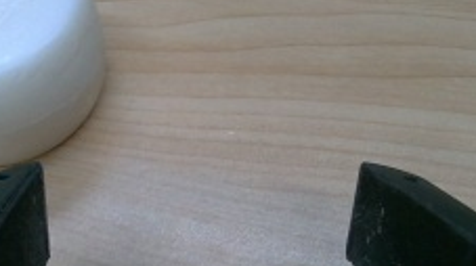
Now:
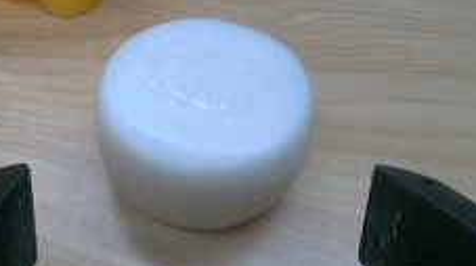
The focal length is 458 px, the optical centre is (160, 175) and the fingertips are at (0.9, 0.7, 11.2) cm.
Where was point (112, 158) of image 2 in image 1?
out of view
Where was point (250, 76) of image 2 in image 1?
out of view
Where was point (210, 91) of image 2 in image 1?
out of view
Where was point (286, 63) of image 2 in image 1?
out of view
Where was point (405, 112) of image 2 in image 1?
[231, 27]
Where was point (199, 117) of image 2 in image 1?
out of view
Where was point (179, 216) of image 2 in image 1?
out of view
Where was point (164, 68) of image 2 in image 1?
out of view
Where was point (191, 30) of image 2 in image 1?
out of view
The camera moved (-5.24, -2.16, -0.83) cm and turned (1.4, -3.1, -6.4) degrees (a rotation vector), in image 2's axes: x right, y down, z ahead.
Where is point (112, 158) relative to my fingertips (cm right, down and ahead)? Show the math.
Match in image 1: out of view, so can't triangulate
Estimated depth: about 13.1 cm
Right of the camera = (x - centre x) * depth / focal length = (112 - 160) * 13.1 / 458 = -1.4 cm
Down from the camera = (y - centre y) * depth / focal length = (158 - 175) * 13.1 / 458 = -0.5 cm
Offset = (right, down, depth) - fingertips = (-1.4, -0.5, 13.1) - (0.9, 0.7, 11.2) = (-2.3, -1.2, 1.9) cm
Between the fingers? no
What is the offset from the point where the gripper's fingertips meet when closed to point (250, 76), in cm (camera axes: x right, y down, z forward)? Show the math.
Match in image 1: out of view, so can't triangulate
Estimated depth: about 13.2 cm
Right of the camera = (x - centre x) * depth / focal length = (250 - 160) * 13.2 / 458 = 2.6 cm
Down from the camera = (y - centre y) * depth / focal length = (76 - 175) * 13.2 / 458 = -2.9 cm
Offset = (right, down, depth) - fingertips = (2.6, -2.9, 13.2) - (0.9, 0.7, 11.2) = (1.7, -3.6, 2.0) cm
Between the fingers? no
